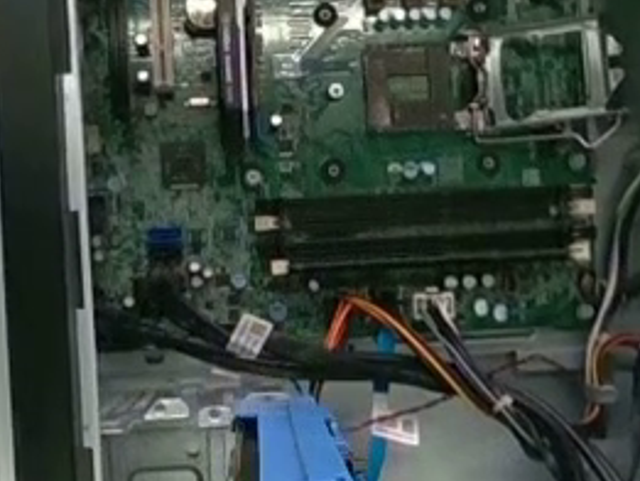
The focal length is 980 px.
What's the range from the camera to the spot at pixel (77,239)? (Unit: cm) A rough figure will do. Don't use digits.
Answer:
Thirty-one centimetres.
Checking: how far is the spot at pixel (155,40) from my camera right now? (Unit: cm) A rough figure will do. Don't use digits.
Answer:
Forty-six centimetres.
So is the spot at pixel (28,136) further from the camera than 60 centimetres, would you say? Return a boolean.
Answer:
False
Need to know the nearer one: the spot at pixel (413,3) or the spot at pixel (1,84).
Answer:
The spot at pixel (1,84).
How far is the spot at pixel (396,393) located from the spot at pixel (28,136)? (Unit: cm) A rough figure will do. Don't use digits.
Answer:
Twenty centimetres.
